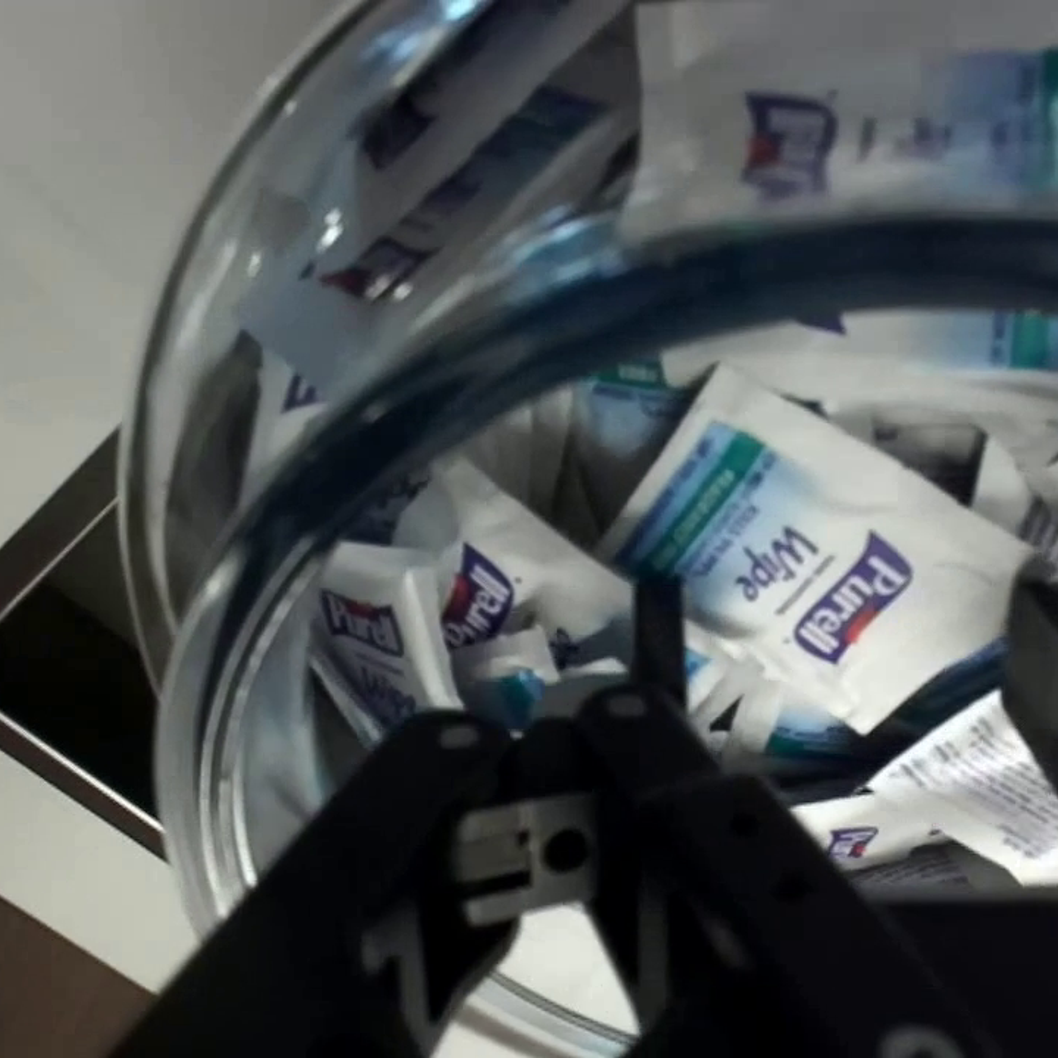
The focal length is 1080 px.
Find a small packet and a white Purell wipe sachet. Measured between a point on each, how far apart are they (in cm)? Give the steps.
Small packet: pixel (375, 626), depth ≈ 16.1 cm
White Purell wipe sachet: pixel (845, 570), depth ≈ 16.2 cm
Gap across the image ≈ 7.1 cm
Depth gap = 16.2 - 16.1 = 0.1 cm
Straight-line distance = sqrt(gap across the image^2 + depth gap^2) = sqrt(7.1^2 + 0.1^2) = 7.1 cm
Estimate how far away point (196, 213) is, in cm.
14.3
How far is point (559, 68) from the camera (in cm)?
13.8
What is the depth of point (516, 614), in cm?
17.1
